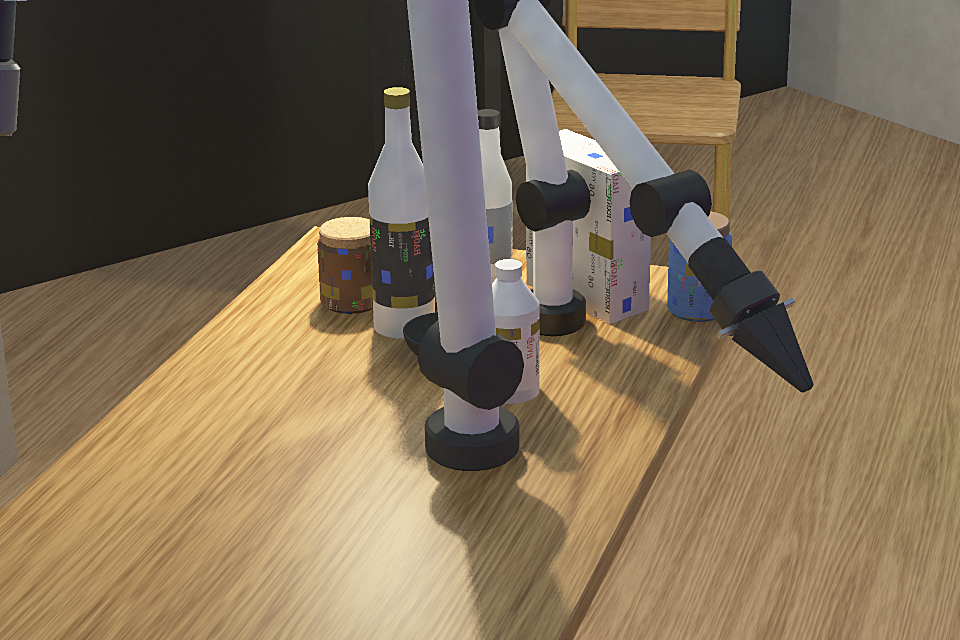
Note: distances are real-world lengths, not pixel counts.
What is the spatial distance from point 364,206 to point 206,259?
51.7cm

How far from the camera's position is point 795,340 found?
6.662 ft

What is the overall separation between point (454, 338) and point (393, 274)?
0.331 metres

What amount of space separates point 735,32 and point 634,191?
8.322ft

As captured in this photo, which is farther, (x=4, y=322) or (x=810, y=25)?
(x=810, y=25)

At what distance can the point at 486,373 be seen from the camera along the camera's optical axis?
1993 millimetres

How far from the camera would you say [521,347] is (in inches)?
84.56

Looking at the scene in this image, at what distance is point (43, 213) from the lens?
465.1cm

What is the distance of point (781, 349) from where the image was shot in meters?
2.022

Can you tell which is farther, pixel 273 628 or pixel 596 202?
pixel 596 202

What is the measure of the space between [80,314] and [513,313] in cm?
259.9

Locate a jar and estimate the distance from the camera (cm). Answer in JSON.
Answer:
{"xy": [345, 265], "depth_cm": 237.2}

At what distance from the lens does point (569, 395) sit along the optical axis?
2191 millimetres

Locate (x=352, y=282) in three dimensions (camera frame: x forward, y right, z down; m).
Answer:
(2.381, -0.158, -0.046)

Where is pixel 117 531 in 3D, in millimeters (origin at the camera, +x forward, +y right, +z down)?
(1932, -364, 212)

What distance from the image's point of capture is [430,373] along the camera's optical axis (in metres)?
2.032

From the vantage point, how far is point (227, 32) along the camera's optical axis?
4.787m

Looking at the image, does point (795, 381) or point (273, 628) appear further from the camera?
point (795, 381)
